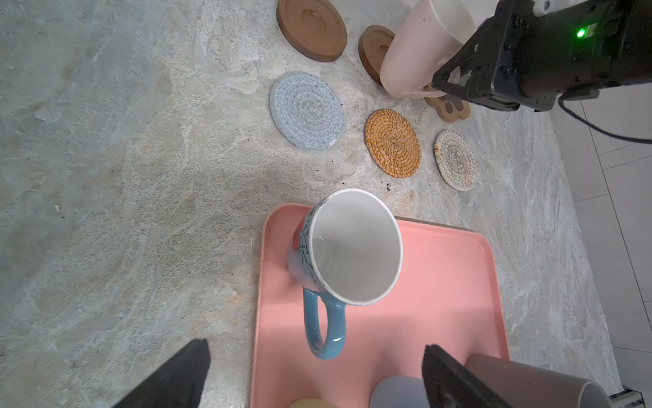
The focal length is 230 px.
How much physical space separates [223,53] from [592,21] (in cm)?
33.0

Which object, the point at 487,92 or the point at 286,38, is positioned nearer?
the point at 487,92

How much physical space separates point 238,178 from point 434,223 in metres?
0.30

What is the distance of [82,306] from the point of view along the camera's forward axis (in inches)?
6.90

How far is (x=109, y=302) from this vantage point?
7.19 inches

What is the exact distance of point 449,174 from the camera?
1.354 feet

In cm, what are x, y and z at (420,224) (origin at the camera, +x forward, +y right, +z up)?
(34.6, 13.7, -3.0)

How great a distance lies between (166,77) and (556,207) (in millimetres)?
789

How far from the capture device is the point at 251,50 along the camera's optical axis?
12.19 inches

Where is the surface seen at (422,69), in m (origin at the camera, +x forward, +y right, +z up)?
(0.316, 0.123, 0.159)

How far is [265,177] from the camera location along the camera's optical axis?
0.27 metres

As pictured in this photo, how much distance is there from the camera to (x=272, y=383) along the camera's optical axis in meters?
0.22

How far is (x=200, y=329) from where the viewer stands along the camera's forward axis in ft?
0.67

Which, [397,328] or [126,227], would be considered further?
[397,328]

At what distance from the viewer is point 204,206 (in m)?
0.23

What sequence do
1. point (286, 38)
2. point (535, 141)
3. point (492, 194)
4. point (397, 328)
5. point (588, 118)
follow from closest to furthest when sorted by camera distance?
point (397, 328), point (286, 38), point (492, 194), point (535, 141), point (588, 118)

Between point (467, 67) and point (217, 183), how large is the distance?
299 millimetres

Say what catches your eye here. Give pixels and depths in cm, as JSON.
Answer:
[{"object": "brown wooden disc", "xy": [371, 51], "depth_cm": 40.0}, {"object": "blue mug", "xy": [355, 248], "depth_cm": 23.3}, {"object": "salmon-pink tray", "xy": [445, 284], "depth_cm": 35.1}]
